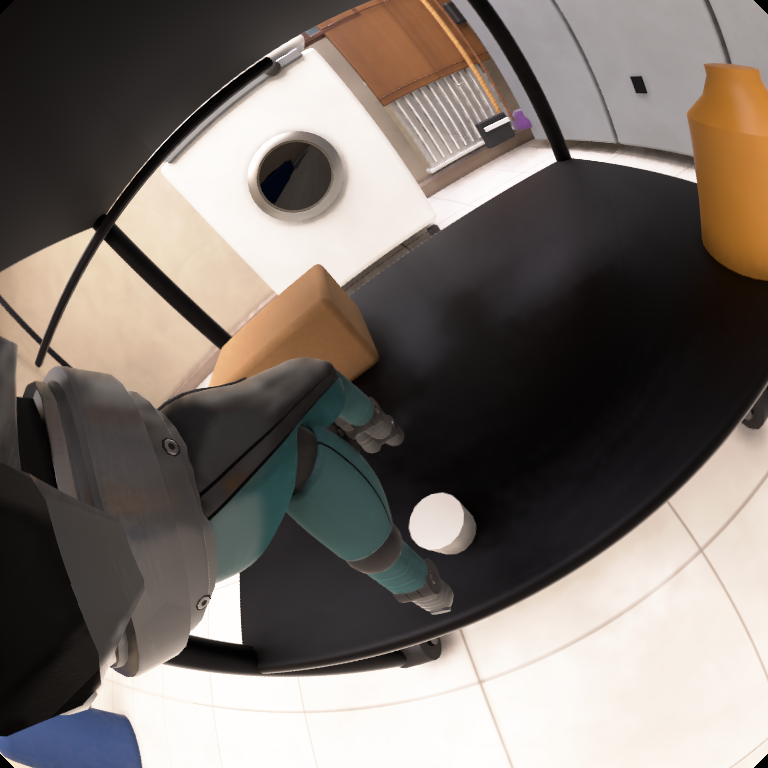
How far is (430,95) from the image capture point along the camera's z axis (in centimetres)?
140.4

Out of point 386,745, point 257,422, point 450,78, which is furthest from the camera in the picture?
point 450,78

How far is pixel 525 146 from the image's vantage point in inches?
67.57

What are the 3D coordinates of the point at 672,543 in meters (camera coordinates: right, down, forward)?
(0.460, 0.255, 0.319)

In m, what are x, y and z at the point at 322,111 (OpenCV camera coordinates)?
(-0.251, -1.111, 0.964)

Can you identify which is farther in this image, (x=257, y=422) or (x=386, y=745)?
(x=386, y=745)

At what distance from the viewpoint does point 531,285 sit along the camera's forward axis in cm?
32.0

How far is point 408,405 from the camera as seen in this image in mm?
320

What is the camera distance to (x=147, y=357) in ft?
7.21

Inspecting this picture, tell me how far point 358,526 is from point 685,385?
0.24 meters

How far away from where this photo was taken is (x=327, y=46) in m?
1.22

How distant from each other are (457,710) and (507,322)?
619 millimetres

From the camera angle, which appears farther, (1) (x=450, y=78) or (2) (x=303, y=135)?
(1) (x=450, y=78)

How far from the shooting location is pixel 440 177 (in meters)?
1.86

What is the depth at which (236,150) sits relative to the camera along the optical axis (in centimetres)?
97.6

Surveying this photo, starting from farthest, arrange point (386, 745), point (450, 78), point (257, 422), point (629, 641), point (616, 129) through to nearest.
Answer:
1. point (450, 78)
2. point (616, 129)
3. point (386, 745)
4. point (629, 641)
5. point (257, 422)

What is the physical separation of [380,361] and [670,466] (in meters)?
0.32

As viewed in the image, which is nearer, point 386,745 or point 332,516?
point 332,516

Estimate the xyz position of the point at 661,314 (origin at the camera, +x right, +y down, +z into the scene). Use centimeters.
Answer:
(24.2, -6.0, 20.2)

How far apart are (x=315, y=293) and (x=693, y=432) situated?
37.8cm

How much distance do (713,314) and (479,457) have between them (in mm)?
248

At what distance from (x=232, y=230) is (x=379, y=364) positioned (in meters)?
1.21

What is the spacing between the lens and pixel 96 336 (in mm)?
1934
